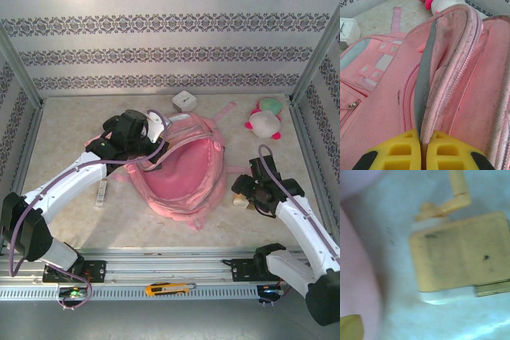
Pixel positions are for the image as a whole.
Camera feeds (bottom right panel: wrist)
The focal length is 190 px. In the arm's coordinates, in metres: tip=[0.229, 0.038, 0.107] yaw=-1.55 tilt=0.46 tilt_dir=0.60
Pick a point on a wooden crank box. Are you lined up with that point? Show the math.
Wooden crank box: at (465, 257)
Where the gripper would land: (456, 295)
Error right in the image: about 0.007 m
Error up in the image: about 0.030 m
Image right, in the arm's axes = (cos(yaw), sin(yaw)) = (cos(-1.55), sin(-1.55)) = (0.021, -1.000)
Image up, in the arm's axes = (-sin(yaw), cos(yaw)) = (1.000, 0.021)
Move = error right * image right + error up * image up = 0.007 * (0.021, -1.000) + 0.030 * (1.000, 0.021) = (0.030, -0.006) m
Goal = tip + move = (0.229, 0.038) + (0.030, -0.006) = (0.259, 0.032) m
Distance to move = sqrt(0.030^2 + (-0.006)^2) = 0.031 m
Lined up (within 0.02 m)? 0.031 >= 0.02, so no
